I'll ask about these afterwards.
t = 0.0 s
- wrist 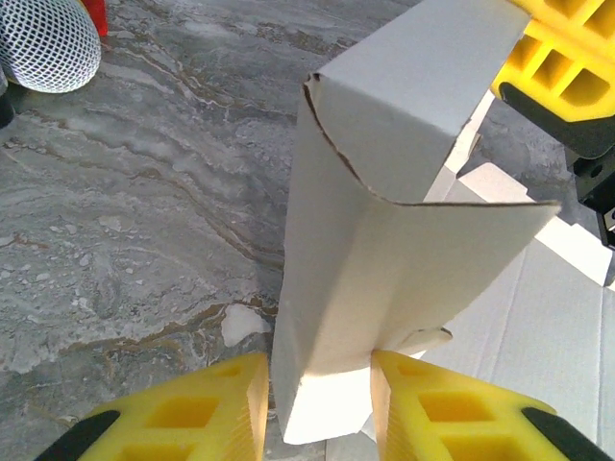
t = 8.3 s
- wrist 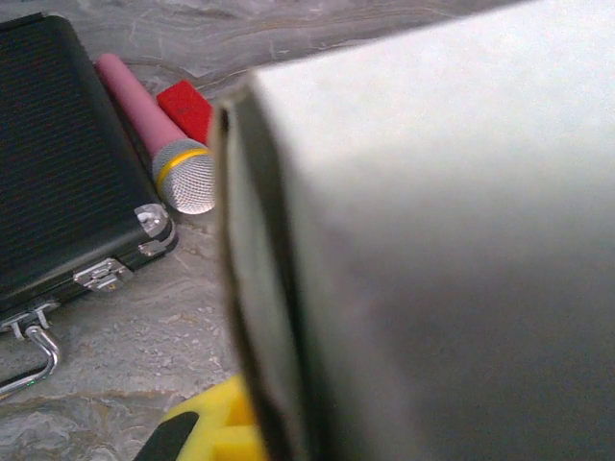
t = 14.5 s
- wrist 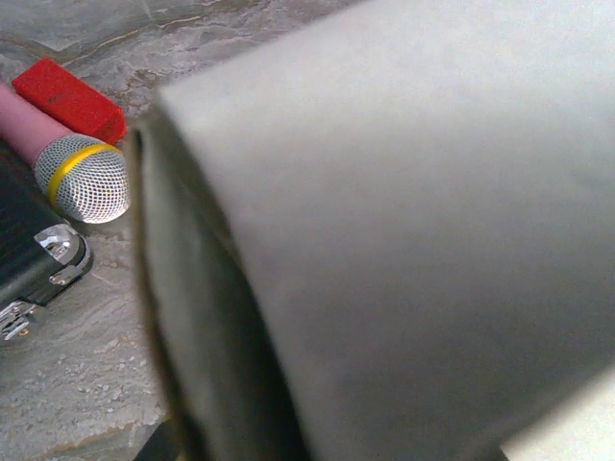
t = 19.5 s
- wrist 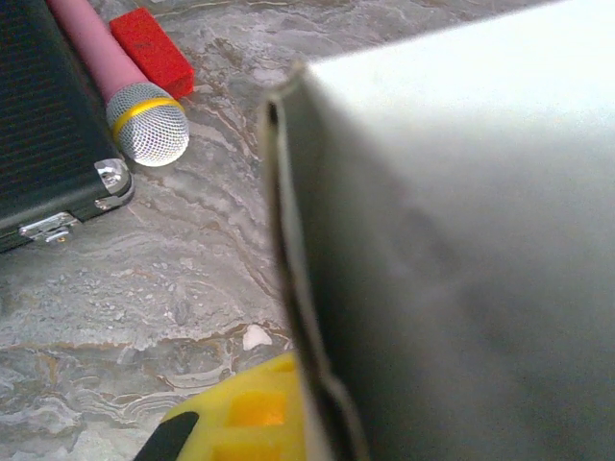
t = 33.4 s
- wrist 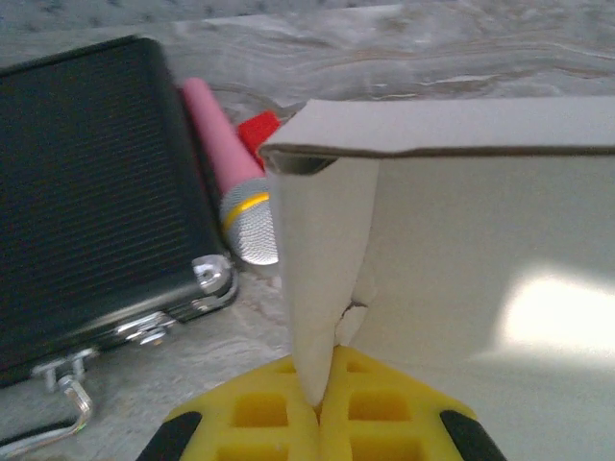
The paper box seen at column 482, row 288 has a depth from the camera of 14.8 cm.
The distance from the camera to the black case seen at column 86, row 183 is 21.4 cm.
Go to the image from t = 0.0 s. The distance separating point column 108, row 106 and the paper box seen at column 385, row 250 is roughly 20.6 cm.
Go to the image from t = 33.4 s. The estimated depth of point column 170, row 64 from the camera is 34.9 cm.
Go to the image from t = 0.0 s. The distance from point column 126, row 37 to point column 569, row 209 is 35.5 cm.
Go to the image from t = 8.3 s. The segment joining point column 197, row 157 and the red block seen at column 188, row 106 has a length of 6.4 cm.
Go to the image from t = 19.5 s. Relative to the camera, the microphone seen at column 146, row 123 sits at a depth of 24.1 cm.
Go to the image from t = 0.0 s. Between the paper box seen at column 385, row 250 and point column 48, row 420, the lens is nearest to the paper box seen at column 385, row 250.
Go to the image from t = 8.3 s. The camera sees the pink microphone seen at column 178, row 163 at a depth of 26.0 cm.
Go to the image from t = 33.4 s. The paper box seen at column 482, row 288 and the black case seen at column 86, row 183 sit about 21.3 cm from each other.
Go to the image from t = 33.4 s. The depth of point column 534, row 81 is 33.2 cm.
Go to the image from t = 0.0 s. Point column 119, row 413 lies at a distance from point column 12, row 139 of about 17.5 cm.
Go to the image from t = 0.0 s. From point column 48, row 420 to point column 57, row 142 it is 12.7 cm.
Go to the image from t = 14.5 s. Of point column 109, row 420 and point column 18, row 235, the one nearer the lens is point column 18, row 235.
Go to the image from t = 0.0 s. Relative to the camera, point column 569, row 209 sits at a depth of 30.8 cm.
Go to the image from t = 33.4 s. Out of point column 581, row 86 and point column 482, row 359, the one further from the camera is point column 581, row 86.
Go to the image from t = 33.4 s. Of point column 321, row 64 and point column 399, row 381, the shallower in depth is point column 399, row 381.
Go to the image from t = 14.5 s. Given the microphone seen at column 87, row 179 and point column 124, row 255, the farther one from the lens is point column 124, row 255.
